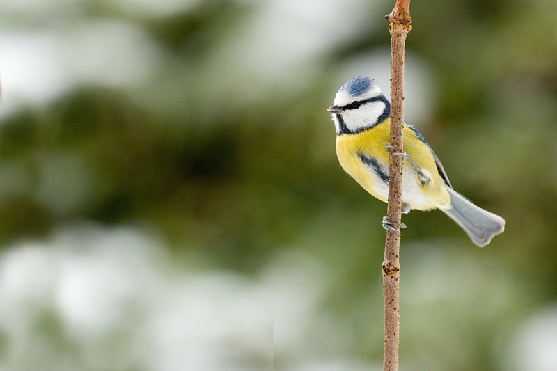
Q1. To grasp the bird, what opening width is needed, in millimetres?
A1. 40

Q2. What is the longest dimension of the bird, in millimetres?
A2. 109

